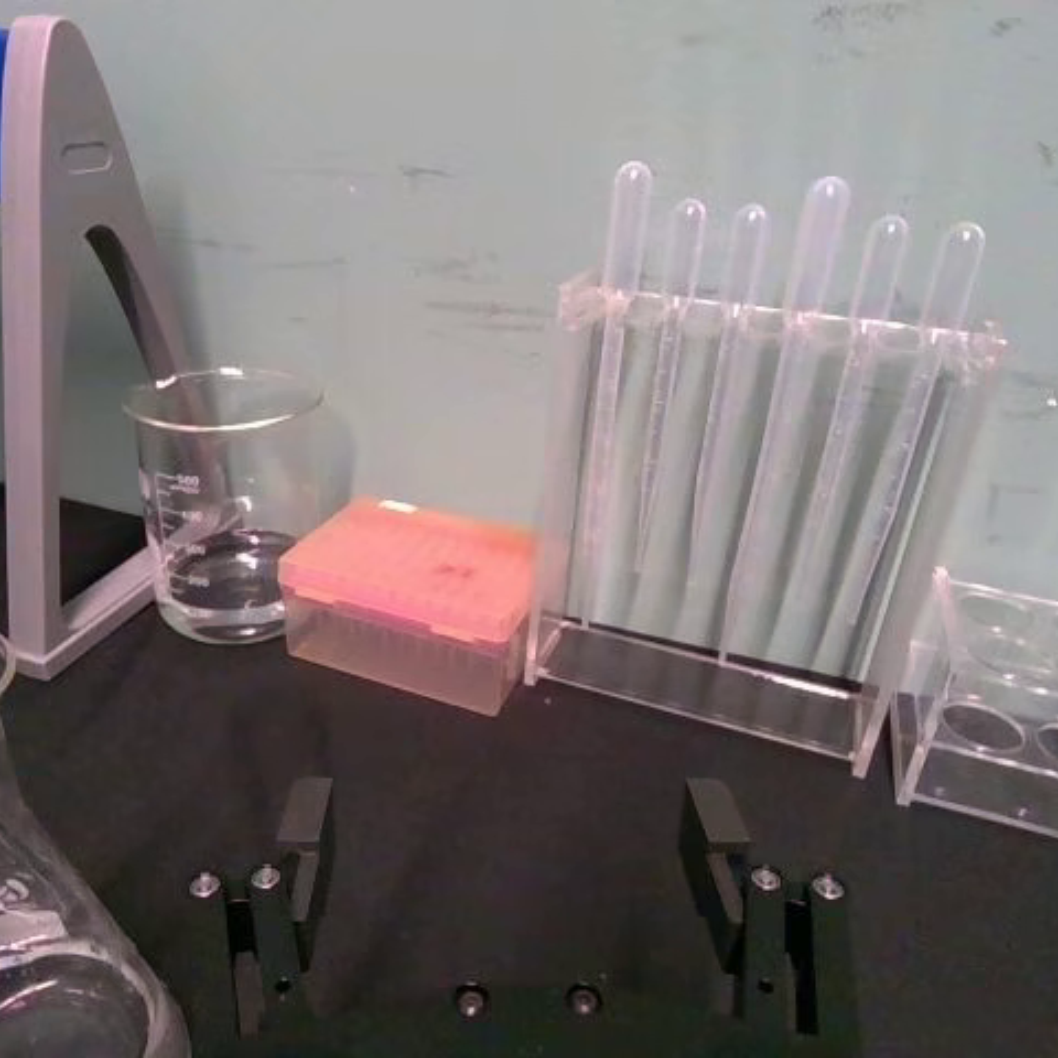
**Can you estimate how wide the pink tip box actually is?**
11.7 cm

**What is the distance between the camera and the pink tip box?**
38.7 cm

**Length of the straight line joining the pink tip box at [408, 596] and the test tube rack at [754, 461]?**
16.9 cm

